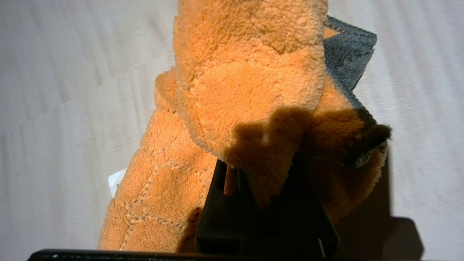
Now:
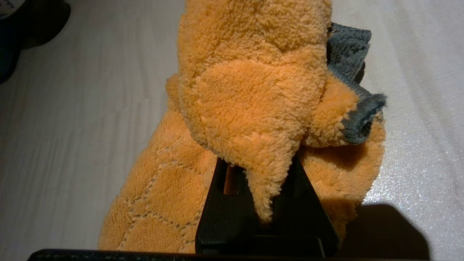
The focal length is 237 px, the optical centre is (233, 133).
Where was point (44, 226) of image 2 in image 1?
out of view
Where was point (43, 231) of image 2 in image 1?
out of view
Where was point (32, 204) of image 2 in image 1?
out of view
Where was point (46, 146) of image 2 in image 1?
out of view
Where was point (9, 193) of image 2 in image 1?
out of view
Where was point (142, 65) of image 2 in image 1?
out of view
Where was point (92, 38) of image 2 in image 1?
out of view
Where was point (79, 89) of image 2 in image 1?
out of view
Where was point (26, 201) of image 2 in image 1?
out of view
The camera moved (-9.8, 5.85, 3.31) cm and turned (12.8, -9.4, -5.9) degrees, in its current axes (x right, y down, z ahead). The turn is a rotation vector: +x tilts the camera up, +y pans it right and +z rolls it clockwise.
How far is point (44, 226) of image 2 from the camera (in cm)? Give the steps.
Match in image 1: out of view, so can't triangulate
Depth ~ 18.5 cm
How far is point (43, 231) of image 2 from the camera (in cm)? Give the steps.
Match in image 1: out of view, so can't triangulate
Depth ~ 18.3 cm
